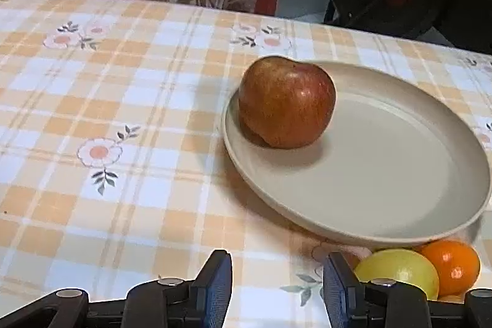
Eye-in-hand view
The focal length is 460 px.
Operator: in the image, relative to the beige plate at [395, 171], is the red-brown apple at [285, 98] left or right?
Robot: left
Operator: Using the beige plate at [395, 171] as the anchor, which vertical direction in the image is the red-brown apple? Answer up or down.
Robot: up
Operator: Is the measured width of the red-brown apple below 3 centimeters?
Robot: nope
